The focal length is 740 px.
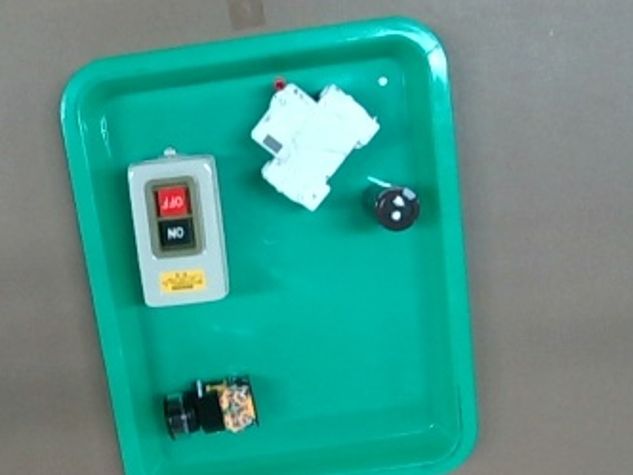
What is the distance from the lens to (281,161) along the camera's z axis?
504mm

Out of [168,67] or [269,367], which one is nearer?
[168,67]

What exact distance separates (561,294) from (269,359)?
22.4cm

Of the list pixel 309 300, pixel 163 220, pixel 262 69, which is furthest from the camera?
pixel 309 300

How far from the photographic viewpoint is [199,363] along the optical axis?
1.812ft

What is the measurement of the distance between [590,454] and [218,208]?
0.353 m

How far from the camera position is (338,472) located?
55.4 cm

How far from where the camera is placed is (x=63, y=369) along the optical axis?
0.543 metres

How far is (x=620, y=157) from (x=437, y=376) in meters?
0.207

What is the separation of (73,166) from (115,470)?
9.46 inches

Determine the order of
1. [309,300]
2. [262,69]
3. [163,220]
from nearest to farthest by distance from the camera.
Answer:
[163,220] < [262,69] < [309,300]

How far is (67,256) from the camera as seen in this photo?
53.1 centimetres

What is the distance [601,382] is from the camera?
0.588 meters

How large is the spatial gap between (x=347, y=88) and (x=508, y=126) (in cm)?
11.9

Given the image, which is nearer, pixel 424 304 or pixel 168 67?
pixel 168 67

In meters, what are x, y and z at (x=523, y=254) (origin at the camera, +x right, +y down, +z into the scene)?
(0.151, 0.014, 0.566)

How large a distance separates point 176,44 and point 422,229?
21.9 centimetres

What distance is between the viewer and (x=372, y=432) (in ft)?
1.879

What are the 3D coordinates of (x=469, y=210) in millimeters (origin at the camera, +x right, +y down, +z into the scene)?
(111, -19, 558)

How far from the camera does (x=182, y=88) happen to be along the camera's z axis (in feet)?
1.712

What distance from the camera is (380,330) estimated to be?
0.563m

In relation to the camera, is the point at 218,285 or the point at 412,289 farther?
the point at 412,289

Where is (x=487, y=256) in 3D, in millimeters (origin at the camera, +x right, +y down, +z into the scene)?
(125, 15, 564)
